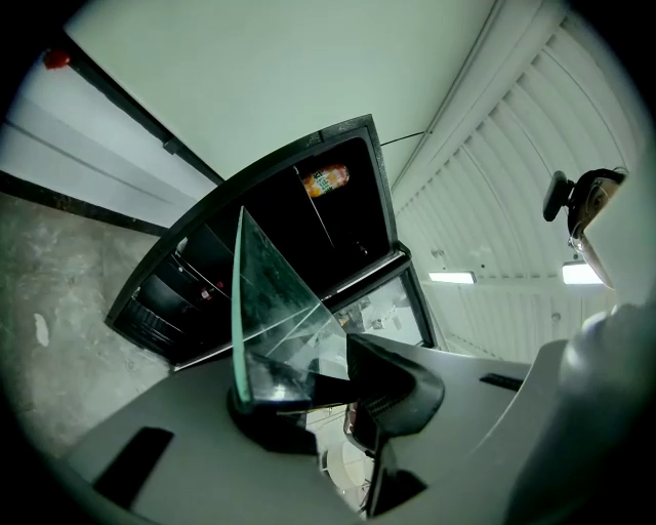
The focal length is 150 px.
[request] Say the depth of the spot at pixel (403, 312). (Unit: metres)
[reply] Its depth is about 0.456 m.
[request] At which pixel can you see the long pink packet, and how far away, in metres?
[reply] This image doesn't seem to have a long pink packet in it.
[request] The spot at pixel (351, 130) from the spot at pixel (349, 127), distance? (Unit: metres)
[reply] About 0.007 m apart.
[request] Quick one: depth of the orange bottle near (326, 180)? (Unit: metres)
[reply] I'd estimate 0.331 m.
